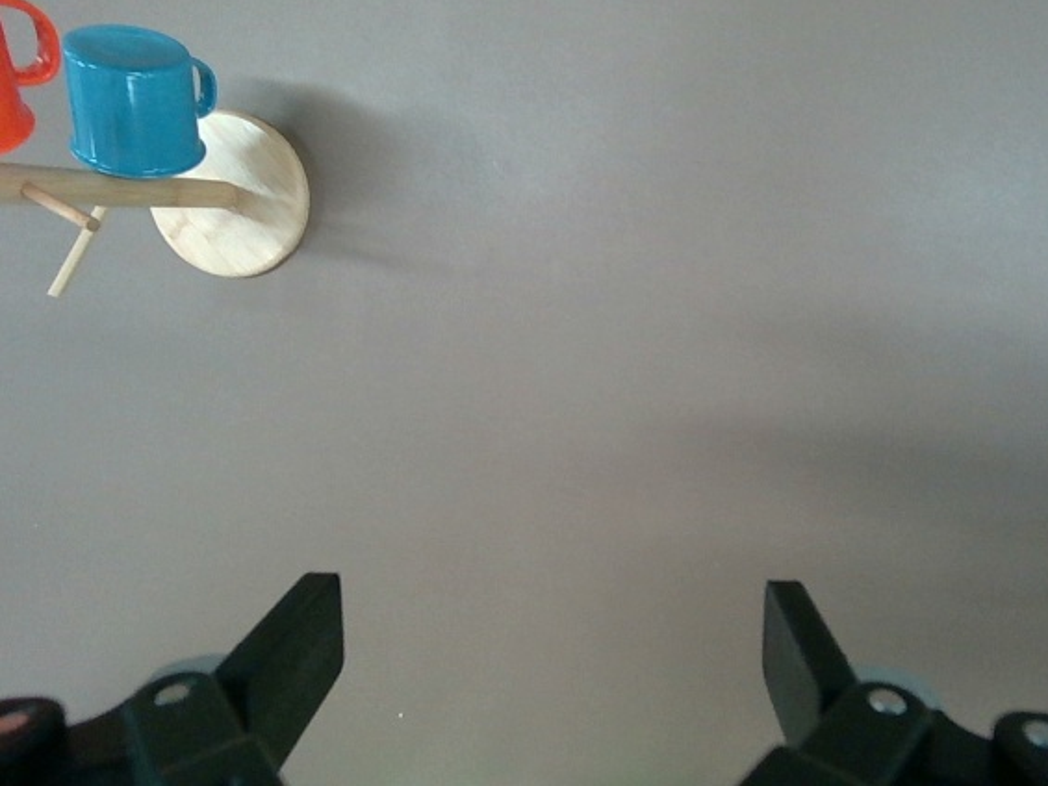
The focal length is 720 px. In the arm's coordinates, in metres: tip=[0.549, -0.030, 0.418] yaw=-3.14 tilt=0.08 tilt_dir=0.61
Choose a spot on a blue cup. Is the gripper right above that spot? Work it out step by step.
Blue cup: at (138, 104)
Going straight down, the gripper lands at: (622, 355)
Error right in the image ≈ -0.280 m
Error up in the image ≈ 0.176 m
Image right, in the arm's axes = (cos(yaw), sin(yaw)) = (cos(-3.14), sin(-3.14)) = (-1.000, -0.002)
Image up, in the arm's axes = (-sin(yaw), cos(yaw)) = (0.002, -1.000)
Move = error right × image right + error up × image up = -0.280 × (-1.000, -0.002) + 0.176 × (0.002, -1.000) = (0.280, -0.175) m
New position = tip + move = (0.549, -0.030) + (0.280, -0.175) = (0.829, -0.205) m
Distance to move = √(0.280² + (-0.175)²) = 0.330 m
Lined up (within 0.02 m)? 0.330 ≥ 0.02, so no
